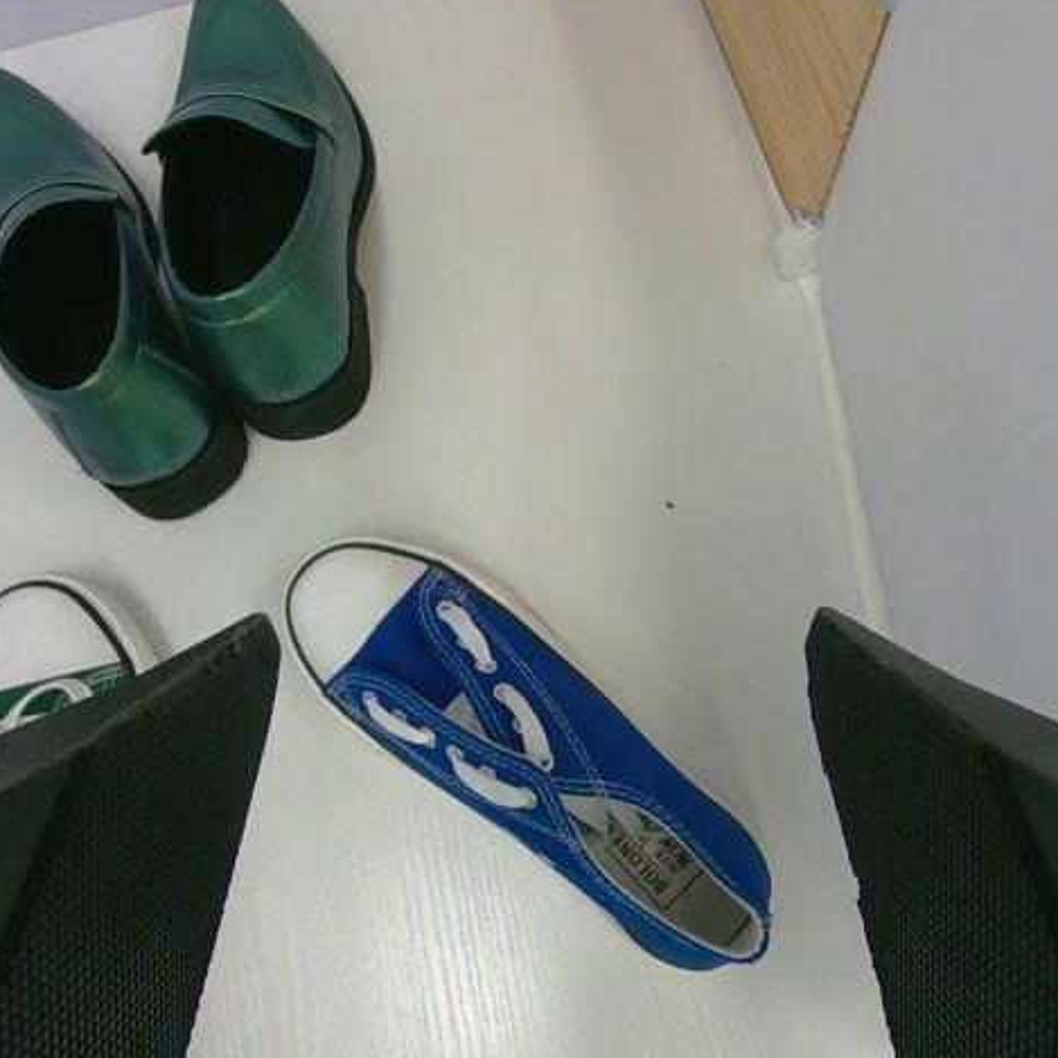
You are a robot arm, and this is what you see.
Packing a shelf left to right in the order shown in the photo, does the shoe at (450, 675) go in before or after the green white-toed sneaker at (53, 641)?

after

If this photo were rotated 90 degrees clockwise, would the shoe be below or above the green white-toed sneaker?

below

